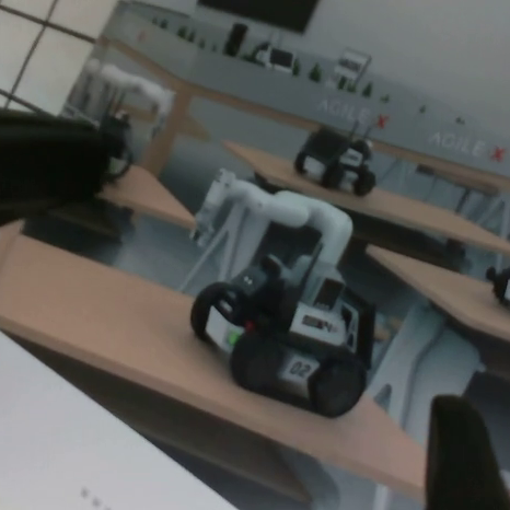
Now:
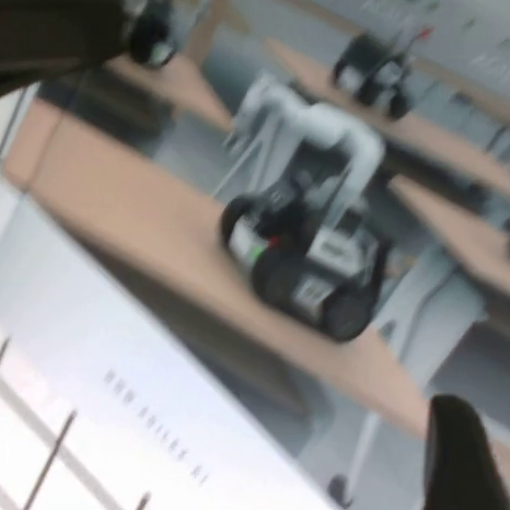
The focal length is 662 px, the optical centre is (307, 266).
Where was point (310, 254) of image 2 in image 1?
[291, 331]
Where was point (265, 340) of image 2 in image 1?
[250, 427]
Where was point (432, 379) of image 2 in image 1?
hidden
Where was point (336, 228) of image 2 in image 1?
[315, 302]
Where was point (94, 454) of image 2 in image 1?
out of view
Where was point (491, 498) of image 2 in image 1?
on the gripper
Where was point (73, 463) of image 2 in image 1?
out of view
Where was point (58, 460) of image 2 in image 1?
out of view
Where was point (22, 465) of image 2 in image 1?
out of view
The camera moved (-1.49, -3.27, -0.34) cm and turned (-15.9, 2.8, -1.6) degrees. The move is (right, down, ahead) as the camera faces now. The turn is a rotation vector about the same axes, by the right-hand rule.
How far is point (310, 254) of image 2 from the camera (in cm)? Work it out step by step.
Match in image 1: (291, 331)
Lens distortion: small
Corrected for the turn = (291, 331) rotated by (15.9, -2.8, 1.6) degrees = (259, 145)
Parallax in y = 145 - 254 = -109 px
Pixels from centre = 145 - 266 = -121 px
Depth = (focal length * move down - pixels from centre * move ahead) / parallax = (662 * (-3.27) - (-121) * (-0.34)) / (-109) = (-2164.74 - 41.14) / (-109) = -2205.88 / (-109) = 20.2 cm
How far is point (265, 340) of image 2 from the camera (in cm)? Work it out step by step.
Match in image 1: (250, 427)
Lens distortion: small
Corrected for the turn = (250, 427) rotated by (15.9, -2.8, 1.6) degrees = (217, 238)
Parallax in y = 238 - 340 = -102 px
Pixels from centre = 238 - 266 = -28 px
Depth = (focal length * move down - pixels from centre * move ahead) / parallax = (662 * (-3.27) - (-28) * (-0.34)) / (-102) = (-2164.74 - 9.52) / (-102) = -2174.26 / (-102) = 21.3 cm
